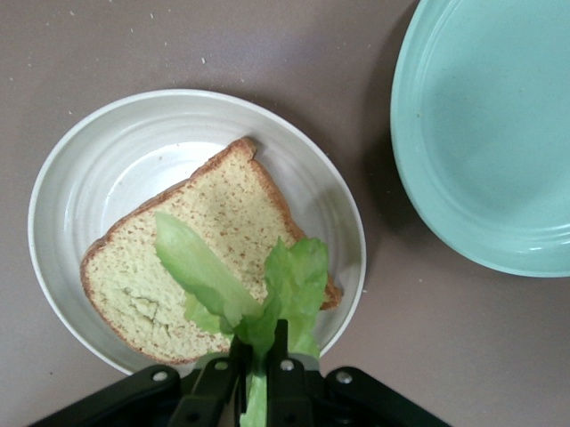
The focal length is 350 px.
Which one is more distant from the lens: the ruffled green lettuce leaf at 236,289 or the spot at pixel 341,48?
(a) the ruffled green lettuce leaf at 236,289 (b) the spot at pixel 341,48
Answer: (b)
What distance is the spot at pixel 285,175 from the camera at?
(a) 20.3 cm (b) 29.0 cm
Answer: (a)
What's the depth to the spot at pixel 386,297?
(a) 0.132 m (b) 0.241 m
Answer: (b)
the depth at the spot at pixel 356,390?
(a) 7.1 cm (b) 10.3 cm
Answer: (b)
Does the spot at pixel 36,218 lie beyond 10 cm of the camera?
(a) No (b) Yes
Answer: (b)
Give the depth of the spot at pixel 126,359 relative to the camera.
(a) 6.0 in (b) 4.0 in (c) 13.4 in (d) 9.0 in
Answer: (d)
